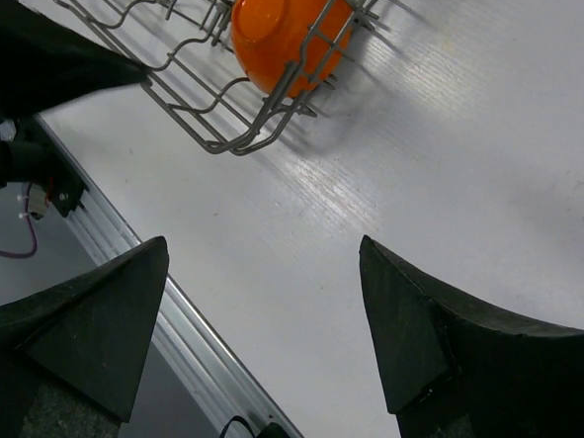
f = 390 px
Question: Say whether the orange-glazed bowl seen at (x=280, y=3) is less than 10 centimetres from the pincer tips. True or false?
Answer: False

